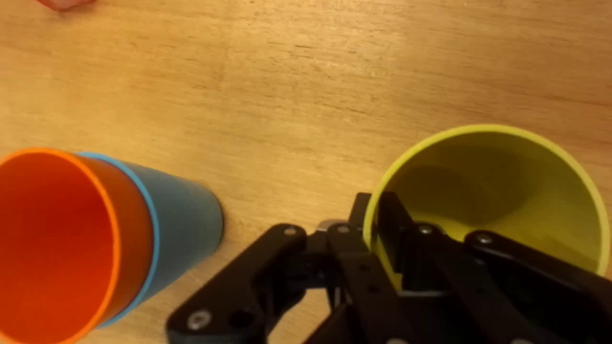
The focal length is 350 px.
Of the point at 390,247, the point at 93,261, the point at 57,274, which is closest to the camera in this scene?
the point at 390,247

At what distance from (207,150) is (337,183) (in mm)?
90

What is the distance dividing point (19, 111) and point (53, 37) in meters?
0.06

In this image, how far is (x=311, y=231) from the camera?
0.710ft

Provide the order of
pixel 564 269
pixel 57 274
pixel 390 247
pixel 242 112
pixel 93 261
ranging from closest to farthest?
pixel 564 269, pixel 390 247, pixel 57 274, pixel 93 261, pixel 242 112

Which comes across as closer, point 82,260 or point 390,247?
point 390,247

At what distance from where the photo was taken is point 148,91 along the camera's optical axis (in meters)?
0.24

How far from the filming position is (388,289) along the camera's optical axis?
8.9cm

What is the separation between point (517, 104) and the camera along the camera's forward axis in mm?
193

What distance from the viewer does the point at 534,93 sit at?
7.54 inches

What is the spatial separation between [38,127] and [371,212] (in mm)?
266

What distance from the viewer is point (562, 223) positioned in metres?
0.14

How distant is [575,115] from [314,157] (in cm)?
14.3

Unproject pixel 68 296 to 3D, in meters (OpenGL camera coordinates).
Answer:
(-0.111, -0.057, -0.164)

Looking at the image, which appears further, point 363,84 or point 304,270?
point 363,84

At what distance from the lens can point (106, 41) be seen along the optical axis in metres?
0.26

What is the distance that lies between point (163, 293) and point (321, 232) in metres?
0.16

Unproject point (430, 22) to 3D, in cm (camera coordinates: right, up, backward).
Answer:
(7.2, 8.8, -20.5)

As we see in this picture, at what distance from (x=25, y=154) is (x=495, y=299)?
0.17m

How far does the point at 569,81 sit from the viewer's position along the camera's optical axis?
0.19 meters

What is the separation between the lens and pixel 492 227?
0.601ft

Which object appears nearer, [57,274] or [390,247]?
[390,247]

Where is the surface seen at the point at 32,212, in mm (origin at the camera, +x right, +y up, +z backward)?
(-128, -18, -164)
